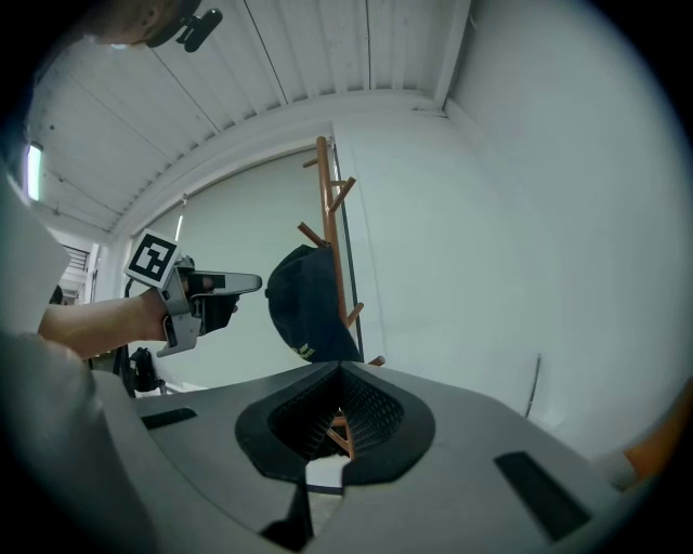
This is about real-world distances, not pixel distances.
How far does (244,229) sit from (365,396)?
1.245 m

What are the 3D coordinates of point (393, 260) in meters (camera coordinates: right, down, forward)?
(0.206, -0.076, 0.711)

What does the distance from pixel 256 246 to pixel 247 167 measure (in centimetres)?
72.6

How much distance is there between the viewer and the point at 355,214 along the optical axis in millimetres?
747

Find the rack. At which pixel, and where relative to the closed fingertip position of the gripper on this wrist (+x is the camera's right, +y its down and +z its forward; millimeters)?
[326,195], offset (-45, -260, 278)

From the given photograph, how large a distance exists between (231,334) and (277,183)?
3.575 feet

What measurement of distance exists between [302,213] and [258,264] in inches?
16.82

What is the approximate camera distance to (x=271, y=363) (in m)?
0.874

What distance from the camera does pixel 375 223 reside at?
0.736m

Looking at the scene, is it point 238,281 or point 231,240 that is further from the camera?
point 231,240

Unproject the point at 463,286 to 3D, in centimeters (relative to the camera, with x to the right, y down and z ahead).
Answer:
(54.6, 4.2, 67.1)

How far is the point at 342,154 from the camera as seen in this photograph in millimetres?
810

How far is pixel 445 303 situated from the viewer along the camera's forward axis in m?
0.674

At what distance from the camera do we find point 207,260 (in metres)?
1.019

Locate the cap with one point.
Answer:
(308, 303)

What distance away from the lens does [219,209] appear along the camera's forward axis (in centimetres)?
106.3

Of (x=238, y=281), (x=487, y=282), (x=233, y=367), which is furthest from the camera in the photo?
(x=233, y=367)

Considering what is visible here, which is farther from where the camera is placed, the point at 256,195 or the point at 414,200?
the point at 256,195

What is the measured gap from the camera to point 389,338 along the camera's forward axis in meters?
0.672
